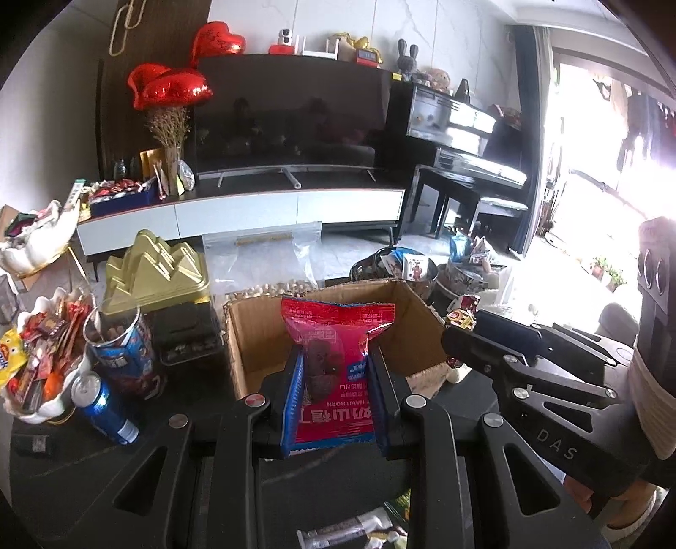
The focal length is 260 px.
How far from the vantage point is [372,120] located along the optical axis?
55.80 inches

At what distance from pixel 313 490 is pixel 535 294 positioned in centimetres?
195.8

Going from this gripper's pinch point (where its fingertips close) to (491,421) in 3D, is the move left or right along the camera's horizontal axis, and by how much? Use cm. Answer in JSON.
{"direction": "right", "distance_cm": 5.0}

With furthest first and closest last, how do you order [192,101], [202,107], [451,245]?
[202,107] > [192,101] > [451,245]

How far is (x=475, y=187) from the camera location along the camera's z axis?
61.10 inches

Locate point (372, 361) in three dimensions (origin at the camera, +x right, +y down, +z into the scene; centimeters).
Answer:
(1.6, 3.1, 10.6)

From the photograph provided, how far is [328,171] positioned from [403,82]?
0.818 m

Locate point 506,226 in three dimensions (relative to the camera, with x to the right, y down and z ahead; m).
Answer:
(1.542, -0.545, 1.920)

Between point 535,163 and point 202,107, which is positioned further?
point 535,163

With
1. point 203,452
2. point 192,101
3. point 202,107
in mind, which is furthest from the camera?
point 202,107

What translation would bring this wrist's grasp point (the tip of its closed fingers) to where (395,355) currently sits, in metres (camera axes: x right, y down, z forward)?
(0.096, 0.072, 0.258)

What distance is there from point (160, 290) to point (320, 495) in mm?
374

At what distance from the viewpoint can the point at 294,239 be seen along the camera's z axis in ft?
1.414

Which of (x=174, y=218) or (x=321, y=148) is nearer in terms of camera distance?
(x=174, y=218)

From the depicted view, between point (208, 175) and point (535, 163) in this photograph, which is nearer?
point (208, 175)

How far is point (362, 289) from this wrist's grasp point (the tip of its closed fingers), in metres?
0.218

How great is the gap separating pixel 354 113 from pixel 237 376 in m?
1.639

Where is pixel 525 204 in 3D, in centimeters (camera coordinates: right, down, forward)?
(161.1, -70.2, 167.7)

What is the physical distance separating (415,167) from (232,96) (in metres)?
1.147

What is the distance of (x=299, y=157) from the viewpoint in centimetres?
143.3

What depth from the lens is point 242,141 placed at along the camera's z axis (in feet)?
4.082

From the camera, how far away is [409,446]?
64mm

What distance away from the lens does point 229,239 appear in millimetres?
389

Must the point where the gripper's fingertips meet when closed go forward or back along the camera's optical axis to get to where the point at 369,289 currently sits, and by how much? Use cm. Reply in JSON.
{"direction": "forward", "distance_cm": 21.8}

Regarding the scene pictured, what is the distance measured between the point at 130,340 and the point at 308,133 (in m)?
1.488

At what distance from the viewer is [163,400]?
0.306 meters

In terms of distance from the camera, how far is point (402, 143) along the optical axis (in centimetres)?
144.9
